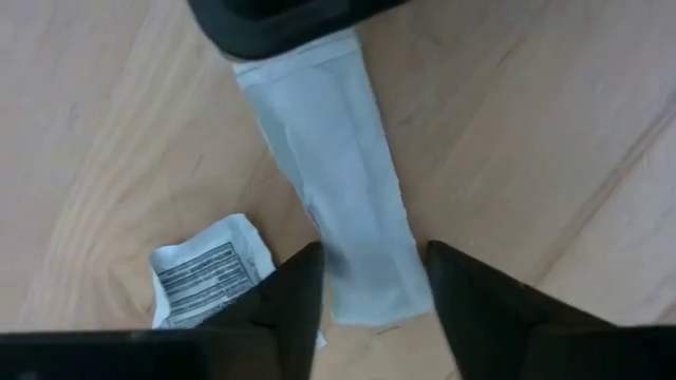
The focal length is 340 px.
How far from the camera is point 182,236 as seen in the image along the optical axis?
0.105 meters

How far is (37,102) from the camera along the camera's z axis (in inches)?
3.76

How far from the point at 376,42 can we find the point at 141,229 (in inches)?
3.51

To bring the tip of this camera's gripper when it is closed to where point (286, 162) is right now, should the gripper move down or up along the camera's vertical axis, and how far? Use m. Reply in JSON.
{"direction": "up", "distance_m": 0.028}

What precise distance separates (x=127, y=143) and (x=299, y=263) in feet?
0.204

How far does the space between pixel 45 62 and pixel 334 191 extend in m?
0.087

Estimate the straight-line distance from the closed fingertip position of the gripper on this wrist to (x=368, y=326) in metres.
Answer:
0.025

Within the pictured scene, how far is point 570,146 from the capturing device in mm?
101

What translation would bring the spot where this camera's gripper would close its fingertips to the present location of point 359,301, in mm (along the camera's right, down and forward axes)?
(-4, 16, 1)

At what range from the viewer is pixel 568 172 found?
0.338 ft

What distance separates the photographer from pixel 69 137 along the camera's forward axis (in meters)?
0.098

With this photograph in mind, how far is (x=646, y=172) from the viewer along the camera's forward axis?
0.104 m

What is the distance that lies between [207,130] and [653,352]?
0.101 meters

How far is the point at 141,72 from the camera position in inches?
3.71

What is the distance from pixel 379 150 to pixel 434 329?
0.063 meters

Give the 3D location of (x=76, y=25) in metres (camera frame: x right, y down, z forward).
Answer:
(-0.071, -0.045, 0.091)

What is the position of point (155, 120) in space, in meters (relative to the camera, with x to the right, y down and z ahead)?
(-0.053, -0.021, 0.097)

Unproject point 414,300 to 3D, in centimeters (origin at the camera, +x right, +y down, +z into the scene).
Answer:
(2.4, 3.4, 11.0)

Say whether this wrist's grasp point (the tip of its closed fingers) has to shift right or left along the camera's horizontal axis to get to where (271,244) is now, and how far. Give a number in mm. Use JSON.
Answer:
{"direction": "left", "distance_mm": 32}

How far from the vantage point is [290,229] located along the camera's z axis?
10.5 centimetres

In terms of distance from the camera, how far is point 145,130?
0.321 feet
